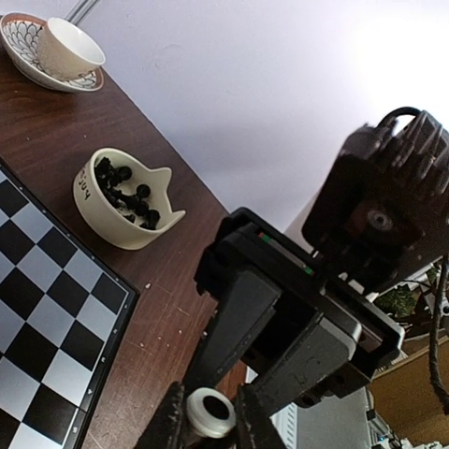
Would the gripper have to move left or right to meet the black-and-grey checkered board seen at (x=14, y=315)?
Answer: left
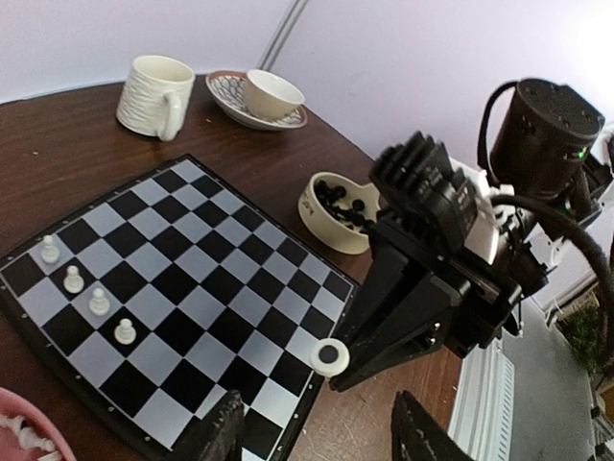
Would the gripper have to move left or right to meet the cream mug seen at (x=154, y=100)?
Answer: left
